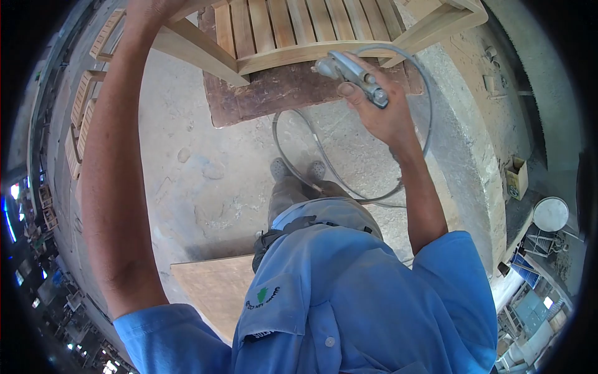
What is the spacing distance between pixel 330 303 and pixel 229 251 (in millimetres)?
1412

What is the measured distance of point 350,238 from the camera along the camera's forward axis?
34.9 cm

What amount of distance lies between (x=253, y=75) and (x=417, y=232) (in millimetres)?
589

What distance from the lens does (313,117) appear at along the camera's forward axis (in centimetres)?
111.1

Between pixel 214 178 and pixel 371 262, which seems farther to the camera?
pixel 214 178

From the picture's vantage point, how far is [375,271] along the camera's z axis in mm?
247

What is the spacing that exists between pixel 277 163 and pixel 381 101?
1.011m

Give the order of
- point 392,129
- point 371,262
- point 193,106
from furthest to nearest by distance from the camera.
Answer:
point 193,106, point 371,262, point 392,129

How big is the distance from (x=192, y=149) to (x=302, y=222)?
1.112m

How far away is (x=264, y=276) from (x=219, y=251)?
1.348 m

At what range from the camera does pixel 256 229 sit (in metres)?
1.385

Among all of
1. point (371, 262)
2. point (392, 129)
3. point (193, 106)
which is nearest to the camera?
point (392, 129)

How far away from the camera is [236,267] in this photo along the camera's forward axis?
117.1 centimetres

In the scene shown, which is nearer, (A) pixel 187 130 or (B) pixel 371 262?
(B) pixel 371 262

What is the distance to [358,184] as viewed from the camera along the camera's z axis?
4.120ft

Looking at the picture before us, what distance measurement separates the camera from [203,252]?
145.8 centimetres

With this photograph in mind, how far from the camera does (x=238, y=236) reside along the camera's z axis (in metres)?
1.406

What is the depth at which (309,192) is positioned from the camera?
1.030 meters

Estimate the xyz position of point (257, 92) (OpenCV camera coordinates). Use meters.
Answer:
(-0.124, -0.314, 0.514)

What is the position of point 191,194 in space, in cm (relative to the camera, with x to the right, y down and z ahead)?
(-80.6, -1.2, 128.5)

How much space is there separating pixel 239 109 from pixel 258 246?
42.3 centimetres

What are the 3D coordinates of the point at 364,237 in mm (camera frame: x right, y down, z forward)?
(133, 84, 368)

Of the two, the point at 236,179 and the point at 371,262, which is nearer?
the point at 371,262
